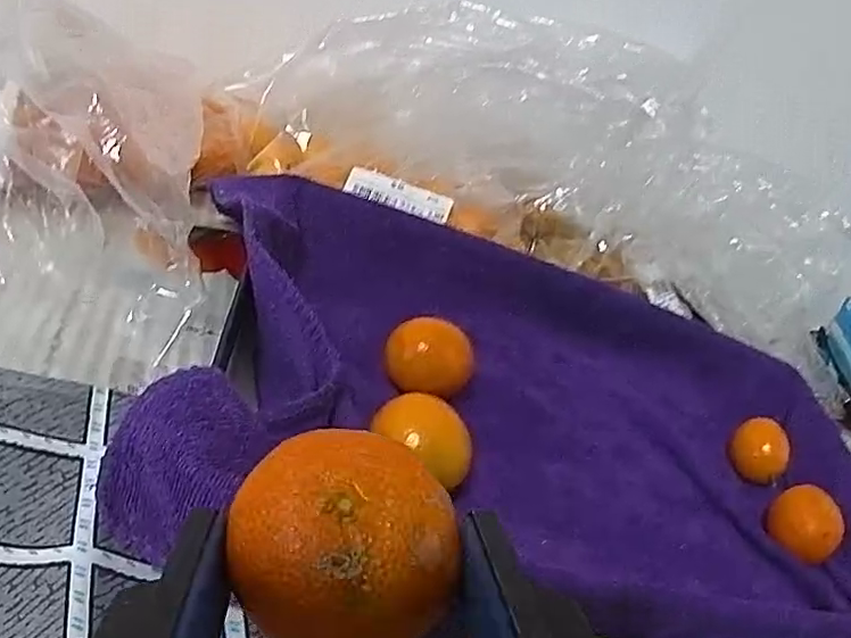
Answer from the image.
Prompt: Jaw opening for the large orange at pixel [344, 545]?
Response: From the image, the width of the large orange at pixel [344, 545] is estimated at 3.8 cm.

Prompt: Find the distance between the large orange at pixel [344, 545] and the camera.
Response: The z-distance from the camera to the large orange at pixel [344, 545] is 10.2 cm.

